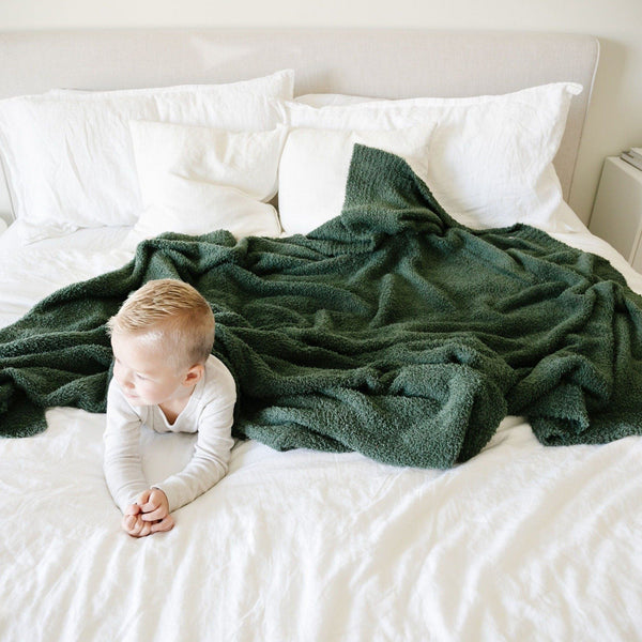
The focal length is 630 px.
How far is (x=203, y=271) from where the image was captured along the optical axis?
1573 mm

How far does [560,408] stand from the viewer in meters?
1.13

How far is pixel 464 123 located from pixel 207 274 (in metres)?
0.98

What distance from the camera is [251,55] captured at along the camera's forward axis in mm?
2146

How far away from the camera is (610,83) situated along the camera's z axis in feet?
7.50

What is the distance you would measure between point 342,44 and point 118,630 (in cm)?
192

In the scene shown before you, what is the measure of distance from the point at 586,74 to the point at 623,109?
0.28 meters

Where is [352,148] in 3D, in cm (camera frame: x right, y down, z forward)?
(9, -51, 186)

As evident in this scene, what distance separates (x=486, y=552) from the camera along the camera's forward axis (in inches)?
34.6

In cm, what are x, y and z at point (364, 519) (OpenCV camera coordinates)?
(6, 30, 93)

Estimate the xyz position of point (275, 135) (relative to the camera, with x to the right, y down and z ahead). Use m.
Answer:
(-0.14, -0.58, 1.96)

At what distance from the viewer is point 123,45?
2.10m

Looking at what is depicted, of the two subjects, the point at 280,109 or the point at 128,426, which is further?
the point at 280,109

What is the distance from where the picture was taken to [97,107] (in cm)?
194

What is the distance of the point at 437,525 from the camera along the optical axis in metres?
0.93

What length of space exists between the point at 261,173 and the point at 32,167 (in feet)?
2.35

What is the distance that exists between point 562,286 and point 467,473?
29.1 inches

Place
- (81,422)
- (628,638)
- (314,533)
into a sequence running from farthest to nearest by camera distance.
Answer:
1. (81,422)
2. (314,533)
3. (628,638)

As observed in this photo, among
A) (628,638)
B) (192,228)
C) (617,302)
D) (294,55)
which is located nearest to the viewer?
(628,638)

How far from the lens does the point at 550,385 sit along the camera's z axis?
1173mm

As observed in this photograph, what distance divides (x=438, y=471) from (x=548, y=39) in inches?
67.6

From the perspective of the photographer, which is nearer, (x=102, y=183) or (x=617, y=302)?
(x=617, y=302)

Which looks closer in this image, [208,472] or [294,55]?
[208,472]
